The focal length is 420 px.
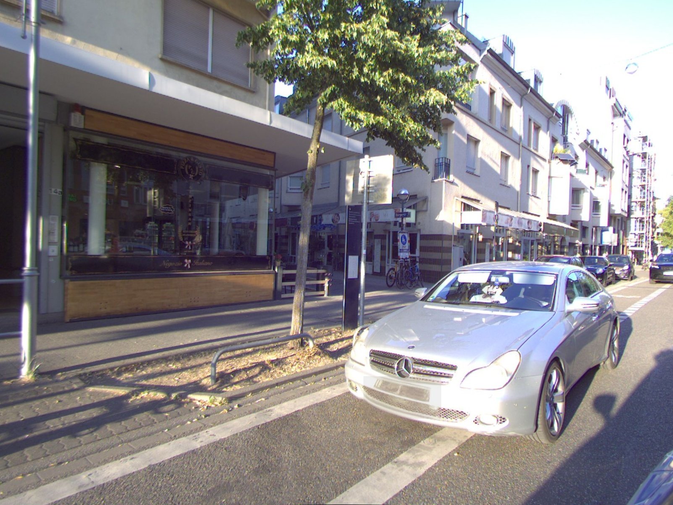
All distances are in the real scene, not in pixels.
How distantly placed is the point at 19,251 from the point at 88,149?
10.7 feet

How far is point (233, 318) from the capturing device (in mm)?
8177

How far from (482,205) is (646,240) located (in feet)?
190

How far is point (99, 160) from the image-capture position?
7.55 metres

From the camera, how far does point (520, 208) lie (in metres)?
23.5

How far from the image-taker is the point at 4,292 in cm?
928

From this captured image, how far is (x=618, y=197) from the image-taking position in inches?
1746

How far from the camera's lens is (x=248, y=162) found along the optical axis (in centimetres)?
985

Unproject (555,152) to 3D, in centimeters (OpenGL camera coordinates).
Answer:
(1490, 656, -2803)

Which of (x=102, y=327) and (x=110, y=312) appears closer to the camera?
(x=102, y=327)

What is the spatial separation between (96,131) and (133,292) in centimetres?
288

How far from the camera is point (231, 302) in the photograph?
965 centimetres

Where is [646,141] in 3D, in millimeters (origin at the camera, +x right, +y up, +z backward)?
(39890, 13801, -52865)

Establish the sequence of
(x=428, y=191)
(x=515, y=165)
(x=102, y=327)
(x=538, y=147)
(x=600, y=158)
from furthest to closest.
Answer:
(x=600, y=158)
(x=538, y=147)
(x=515, y=165)
(x=428, y=191)
(x=102, y=327)

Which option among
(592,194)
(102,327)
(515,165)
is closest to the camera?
(102,327)

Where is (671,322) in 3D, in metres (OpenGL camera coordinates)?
(7.21, -1.44, -8.85)

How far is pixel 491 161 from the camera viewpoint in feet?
66.9

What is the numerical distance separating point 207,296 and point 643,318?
9.76 meters

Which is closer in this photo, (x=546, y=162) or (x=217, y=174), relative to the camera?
(x=217, y=174)

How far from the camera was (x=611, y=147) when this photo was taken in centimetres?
4396

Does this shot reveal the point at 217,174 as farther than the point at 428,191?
No

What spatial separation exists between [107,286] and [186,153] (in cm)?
318

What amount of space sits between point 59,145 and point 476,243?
669 inches
